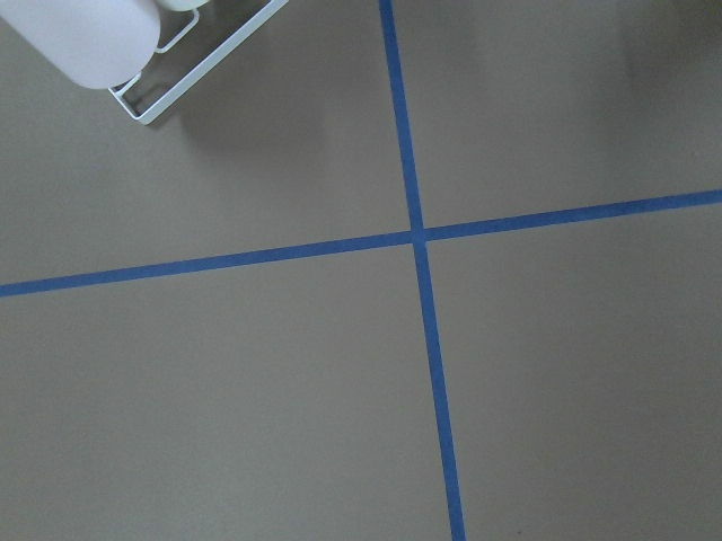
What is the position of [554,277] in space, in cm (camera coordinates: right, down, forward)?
(14.2, 0.3, 38.6)

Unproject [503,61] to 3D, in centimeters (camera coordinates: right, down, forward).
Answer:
(10.6, -15.9, 39.3)

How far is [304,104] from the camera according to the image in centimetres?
40.7

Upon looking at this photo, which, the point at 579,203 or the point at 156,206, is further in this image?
the point at 156,206

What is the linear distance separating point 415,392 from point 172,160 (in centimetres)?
26.3

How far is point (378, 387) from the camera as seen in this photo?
39.6 centimetres

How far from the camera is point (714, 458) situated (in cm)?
37.1

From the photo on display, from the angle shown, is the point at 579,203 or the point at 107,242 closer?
the point at 579,203

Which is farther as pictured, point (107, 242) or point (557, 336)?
point (107, 242)

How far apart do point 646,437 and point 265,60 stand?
0.402 metres

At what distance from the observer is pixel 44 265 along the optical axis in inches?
16.76

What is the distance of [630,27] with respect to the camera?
38.4 cm

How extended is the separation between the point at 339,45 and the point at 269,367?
0.837 ft

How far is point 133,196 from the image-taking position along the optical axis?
41.9 cm

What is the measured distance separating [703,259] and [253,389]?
0.345m

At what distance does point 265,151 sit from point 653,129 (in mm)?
289

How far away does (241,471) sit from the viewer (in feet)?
1.331

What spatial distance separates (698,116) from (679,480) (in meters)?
0.263

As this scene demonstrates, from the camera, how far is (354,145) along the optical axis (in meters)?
0.403

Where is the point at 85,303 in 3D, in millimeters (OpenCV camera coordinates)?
(-222, 24, 421)

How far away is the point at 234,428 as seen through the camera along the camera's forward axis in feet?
1.335
